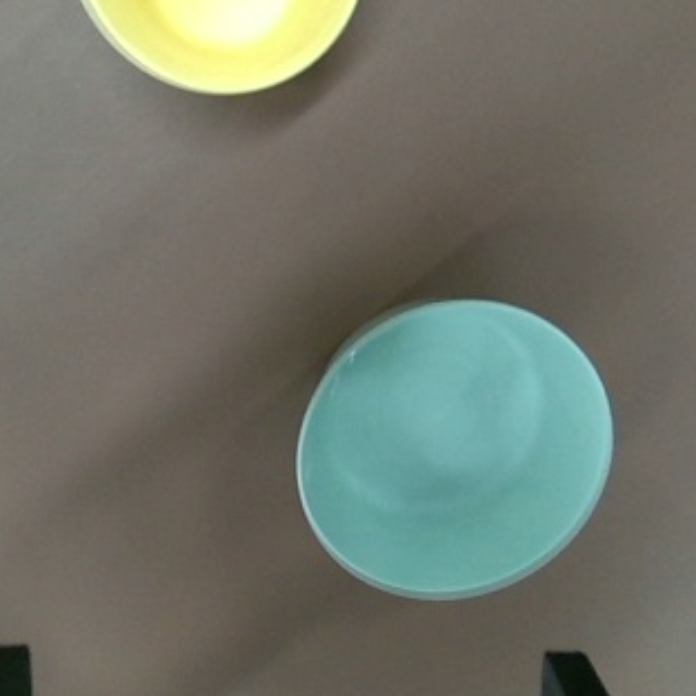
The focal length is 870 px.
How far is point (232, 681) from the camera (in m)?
0.39
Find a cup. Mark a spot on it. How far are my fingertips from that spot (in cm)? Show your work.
Where the fingertips would meet: at (290, 664), depth ≈ 16.4 cm
Cup: at (459, 428), depth ≈ 36.5 cm
Forward = object depth − fingertip depth = 36.5 − 16.4 = 20.1 cm
Right of the fingertips ≈ 5.9 cm
Down from the fingertips ≈ -2.5 cm
Distance = √(forward² + right² + down²) = √(20.1² + 5.9² + (-2.5)²) = 21.1 cm
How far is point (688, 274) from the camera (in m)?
0.36
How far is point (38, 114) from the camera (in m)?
0.30
